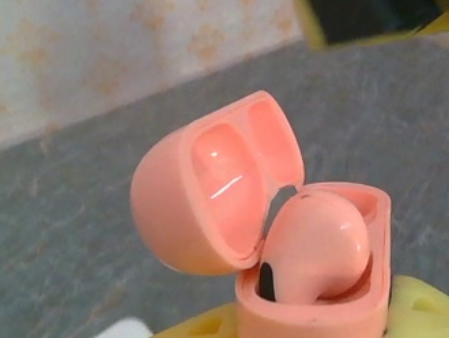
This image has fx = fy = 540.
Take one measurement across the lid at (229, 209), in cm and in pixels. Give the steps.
Real span ≈ 2.1 cm
Edges: (188, 126), (256, 262)
Span in the image = √((256 - 188)² + (262 - 126)²) = 152 px
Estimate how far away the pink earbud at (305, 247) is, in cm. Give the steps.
Real span ≈ 1.4 cm
Edges: (265, 242), (369, 255)
Span in the image = √((369 - 265)² + (255 - 242)²) = 105 px
Depth = focal length · real span / span in the image = 540 · 1.4 / 105 = 7.2 cm
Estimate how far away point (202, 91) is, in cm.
67.3
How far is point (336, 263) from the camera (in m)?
0.071
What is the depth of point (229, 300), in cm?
41.8
